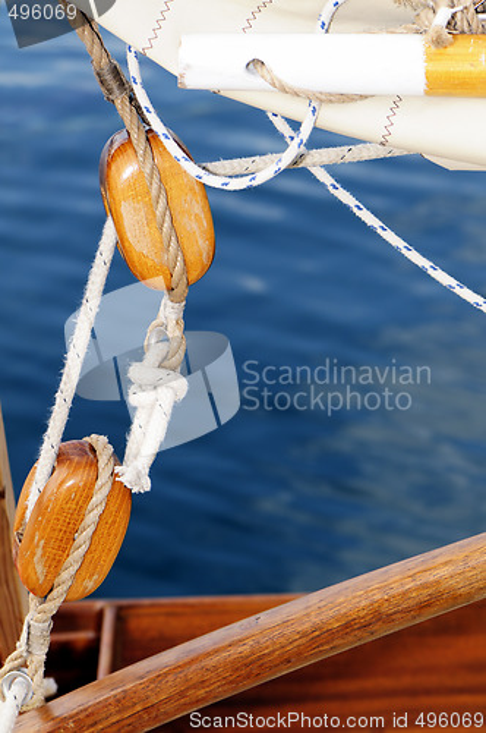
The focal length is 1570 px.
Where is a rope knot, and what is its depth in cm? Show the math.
Location: (155, 386)
Endpoints: (132, 384), (186, 387)
Size in pixels = √((186 − 132)² + (387 − 384)²) = 54 px
Actual size ≈ 3.7 cm
Depth = focal length × actual size ÷ size in pixels = 1570 × 3.7 ÷ 54 = 107.6 cm
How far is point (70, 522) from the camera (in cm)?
107.7
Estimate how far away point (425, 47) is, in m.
0.86
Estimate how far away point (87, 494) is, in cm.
108.1
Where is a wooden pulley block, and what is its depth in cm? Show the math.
Location: (66, 524)
Endpoints: (46, 594), (91, 446)
Size in pixels = √((91 − 46)² + (594 − 446)²) = 155 px
Actual size ≈ 10.7 cm
Depth = focal length × actual size ÷ size in pixels = 1570 × 10.7 ÷ 155 = 108.4 cm
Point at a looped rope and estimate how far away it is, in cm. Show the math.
Location: (154, 395)
Endpoints: (133, 490), (174, 304)
Size in pixels = √((174 − 133)² + (490 − 304)²) = 190 px
Actual size ≈ 12.9 cm
Depth = focal length × actual size ÷ size in pixels = 1570 × 12.9 ÷ 190 = 106.6 cm
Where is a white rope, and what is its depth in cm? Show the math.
Location: (75, 361)
Endpoints: (25, 519), (110, 217)
Size in pixels = √((110 − 25)² + (519 − 217)²) = 314 px
Actual size ≈ 21.2 cm
Depth = focal length × actual size ÷ size in pixels = 1570 × 21.2 ÷ 314 = 106.0 cm
